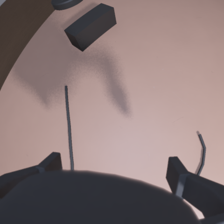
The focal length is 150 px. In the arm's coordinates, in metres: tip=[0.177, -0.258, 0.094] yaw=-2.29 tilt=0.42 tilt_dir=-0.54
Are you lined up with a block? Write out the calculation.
Block: at (91, 26)
Where the gripper would land: (121, 162)
Offset right in the image ≈ -0.050 m
Offset up in the image ≈ 0.192 m
Image right, in the arm's axes = (cos(yaw), sin(yaw)) = (cos(-2.29), sin(-2.29)) = (-0.659, -0.752)
Image up, in the arm's axes = (-sin(yaw), cos(yaw)) = (0.752, -0.659)
Move = offset right × image right + offset up × image up = -0.050 × (-0.659, -0.752) + 0.192 × (0.752, -0.659) = (0.177, -0.089) m
New position = tip + move = (0.177, -0.258) + (0.177, -0.089) = (0.354, -0.347) m
Distance to move = √(0.177² + (-0.089)²) = 0.198 m
Lined up (within 0.02 m)? 0.198 ≥ 0.02, so no
